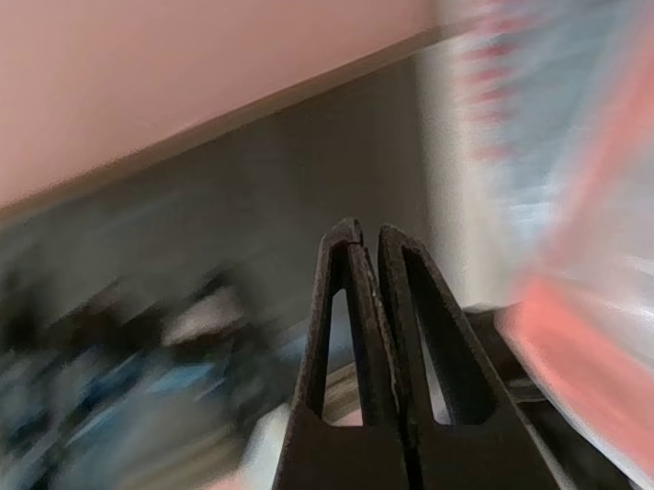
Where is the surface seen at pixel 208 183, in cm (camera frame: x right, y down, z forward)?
(-16.3, -8.2, 80.8)

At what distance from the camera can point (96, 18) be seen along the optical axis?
2.049 ft

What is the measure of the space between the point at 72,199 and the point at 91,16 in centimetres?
22.1

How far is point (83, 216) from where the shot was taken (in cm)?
74.8

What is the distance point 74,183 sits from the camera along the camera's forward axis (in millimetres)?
713

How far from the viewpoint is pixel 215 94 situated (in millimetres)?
735

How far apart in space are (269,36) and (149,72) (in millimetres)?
150

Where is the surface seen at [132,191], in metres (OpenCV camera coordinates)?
(-0.251, -0.068, 0.764)

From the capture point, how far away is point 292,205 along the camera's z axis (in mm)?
892

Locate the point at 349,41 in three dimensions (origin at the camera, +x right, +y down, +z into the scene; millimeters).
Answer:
(28, -261, 771)

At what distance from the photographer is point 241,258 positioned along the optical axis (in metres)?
0.89

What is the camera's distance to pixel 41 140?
2.188ft

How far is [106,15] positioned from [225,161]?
237mm

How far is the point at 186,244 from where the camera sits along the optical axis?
33.18 inches

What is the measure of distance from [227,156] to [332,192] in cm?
18.1

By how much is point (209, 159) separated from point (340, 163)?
0.20m

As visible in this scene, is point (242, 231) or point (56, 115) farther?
point (242, 231)

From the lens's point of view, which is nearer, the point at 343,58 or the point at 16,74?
the point at 16,74

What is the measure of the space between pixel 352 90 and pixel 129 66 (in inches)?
11.66

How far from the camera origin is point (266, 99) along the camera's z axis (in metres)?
0.77
